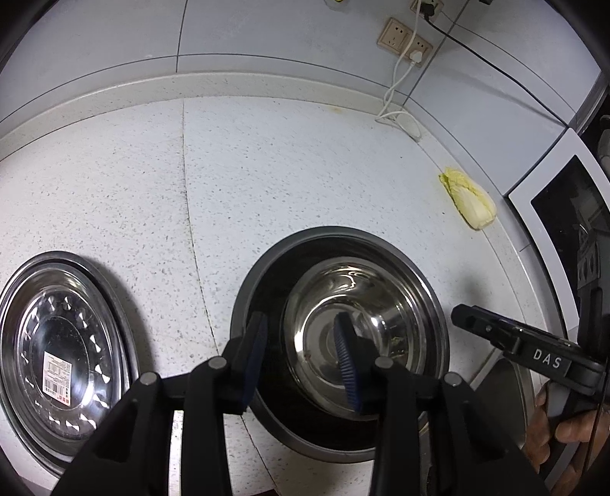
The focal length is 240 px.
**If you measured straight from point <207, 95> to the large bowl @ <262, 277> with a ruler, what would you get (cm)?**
38.8 cm.

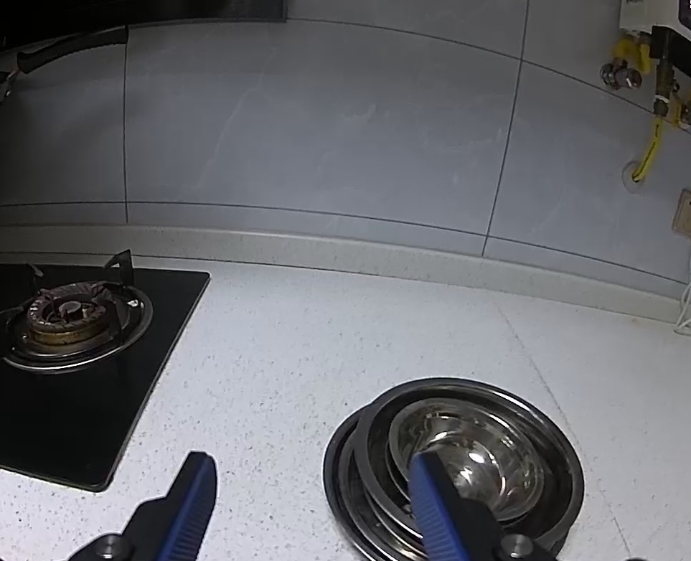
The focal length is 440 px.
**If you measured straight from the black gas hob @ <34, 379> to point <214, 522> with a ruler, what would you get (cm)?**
24.9 cm.

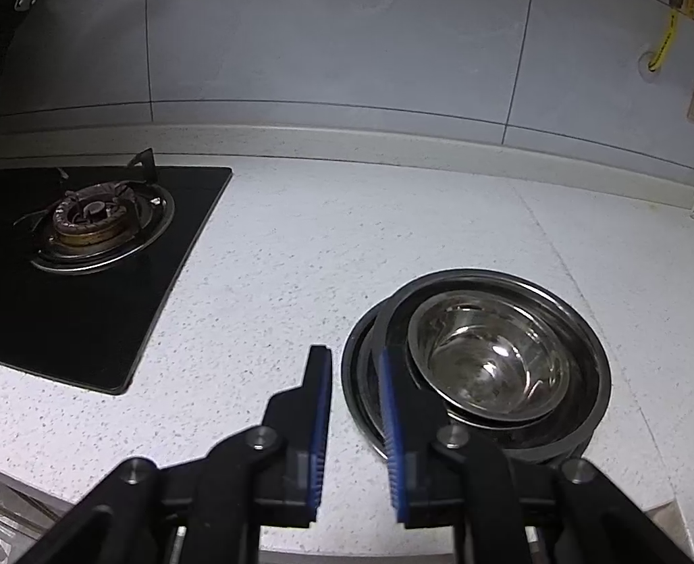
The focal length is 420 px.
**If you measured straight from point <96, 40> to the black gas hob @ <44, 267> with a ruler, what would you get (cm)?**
40.1 cm.

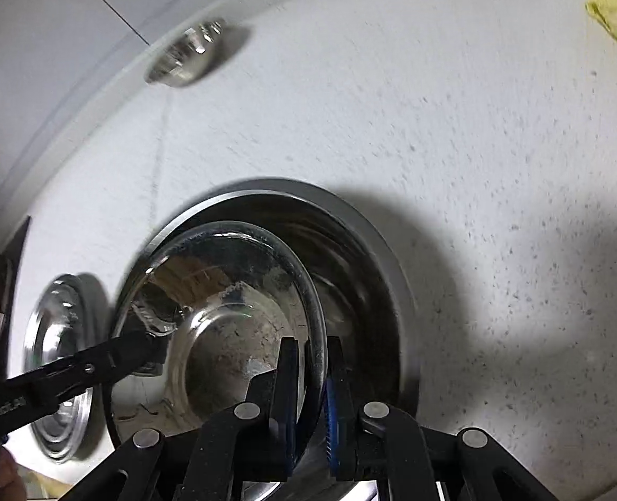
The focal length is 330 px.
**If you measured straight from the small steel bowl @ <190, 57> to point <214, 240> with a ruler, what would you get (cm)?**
34.6 cm.

